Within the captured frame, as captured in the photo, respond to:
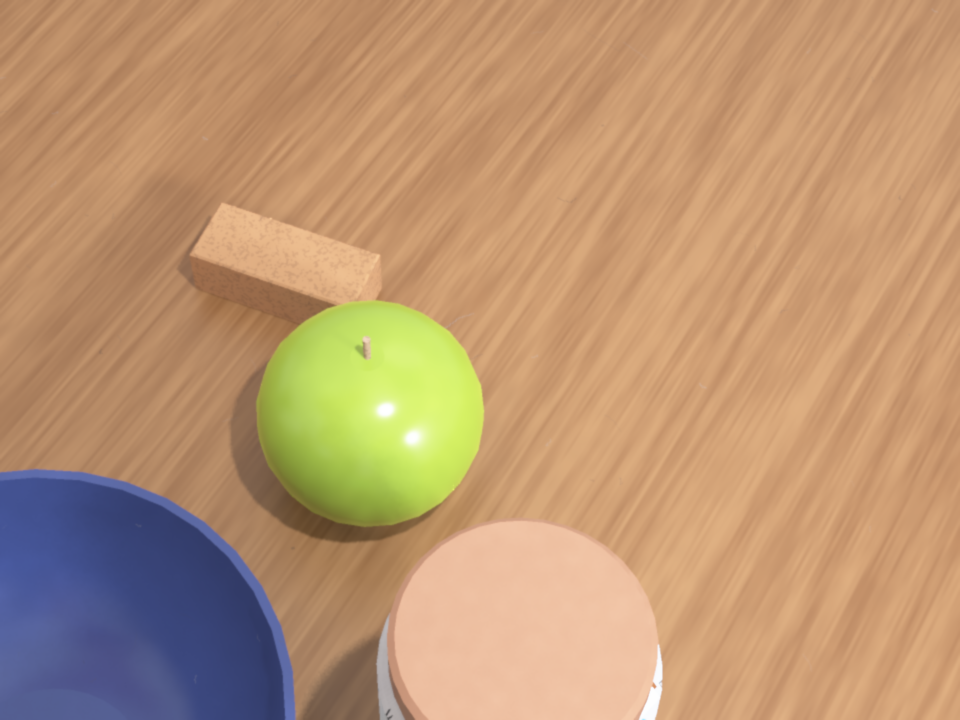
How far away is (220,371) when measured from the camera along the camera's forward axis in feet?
2.044

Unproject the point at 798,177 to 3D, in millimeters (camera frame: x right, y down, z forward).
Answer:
(129, -74, 680)

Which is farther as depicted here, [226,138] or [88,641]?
[226,138]

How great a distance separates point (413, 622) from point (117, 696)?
0.501ft

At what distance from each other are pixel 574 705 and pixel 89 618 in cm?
19.6

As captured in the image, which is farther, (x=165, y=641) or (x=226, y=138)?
(x=226, y=138)

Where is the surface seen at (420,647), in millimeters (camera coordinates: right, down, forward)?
(-15, 75, 437)

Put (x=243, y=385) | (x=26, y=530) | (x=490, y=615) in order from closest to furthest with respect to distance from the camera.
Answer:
(x=490, y=615) < (x=26, y=530) < (x=243, y=385)

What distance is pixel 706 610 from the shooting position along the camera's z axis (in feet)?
1.889

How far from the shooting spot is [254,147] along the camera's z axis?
0.682 m

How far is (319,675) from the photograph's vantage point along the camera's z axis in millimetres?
559

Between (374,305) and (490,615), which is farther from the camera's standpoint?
(374,305)

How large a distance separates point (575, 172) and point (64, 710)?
29.0 centimetres

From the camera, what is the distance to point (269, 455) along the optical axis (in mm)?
558

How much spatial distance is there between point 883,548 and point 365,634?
184 millimetres

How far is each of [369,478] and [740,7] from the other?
309 millimetres

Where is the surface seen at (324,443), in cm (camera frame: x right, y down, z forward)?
(-5.0, 2.7, 53.9)

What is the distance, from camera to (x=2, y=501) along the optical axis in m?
0.533

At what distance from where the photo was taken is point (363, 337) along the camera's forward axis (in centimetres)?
53.5

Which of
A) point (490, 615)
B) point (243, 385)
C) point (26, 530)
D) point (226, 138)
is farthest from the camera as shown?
point (226, 138)

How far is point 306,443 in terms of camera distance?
21.30 inches

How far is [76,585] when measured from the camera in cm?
55.0

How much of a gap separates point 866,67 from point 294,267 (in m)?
0.267
